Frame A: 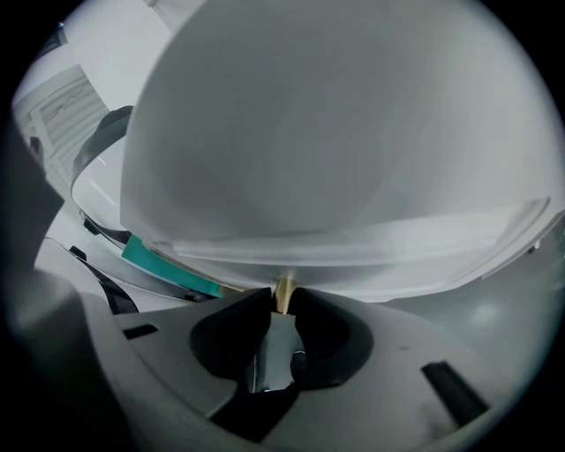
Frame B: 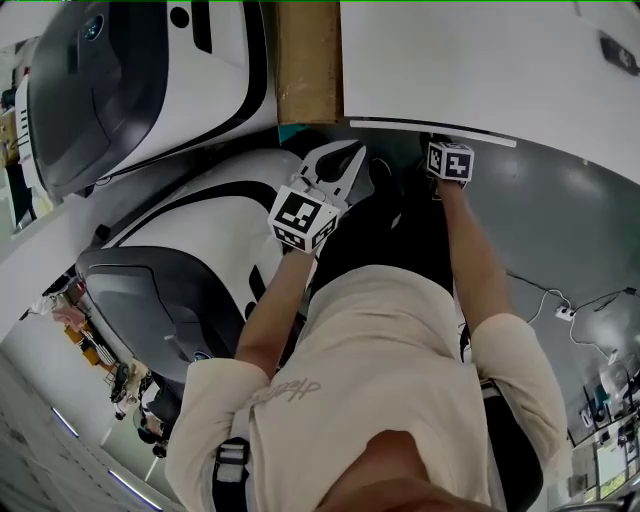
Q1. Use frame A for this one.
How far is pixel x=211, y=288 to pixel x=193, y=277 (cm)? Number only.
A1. 9.1

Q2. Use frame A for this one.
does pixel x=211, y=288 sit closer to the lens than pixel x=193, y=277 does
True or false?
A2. false

